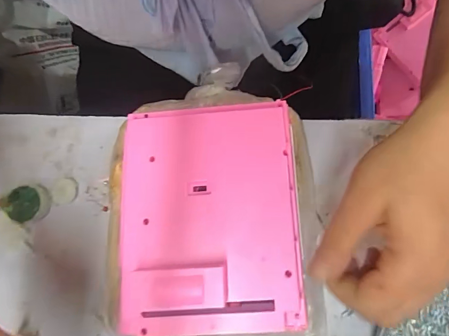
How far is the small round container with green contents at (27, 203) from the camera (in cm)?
31.1
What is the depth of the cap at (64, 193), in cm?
32.1
